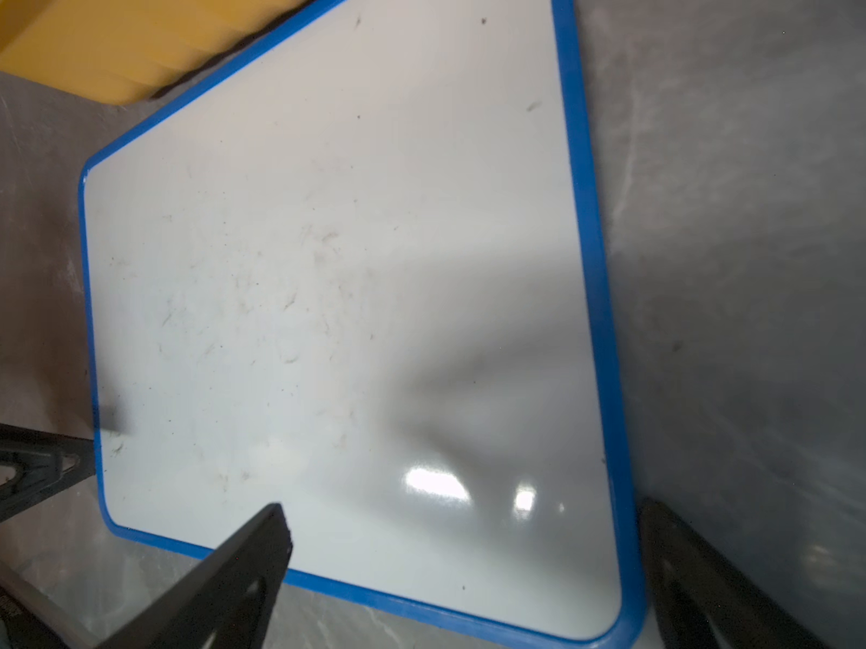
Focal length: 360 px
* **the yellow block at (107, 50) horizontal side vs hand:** Left
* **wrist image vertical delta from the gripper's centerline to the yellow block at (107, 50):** 114 mm up
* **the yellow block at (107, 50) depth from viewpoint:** 153 mm
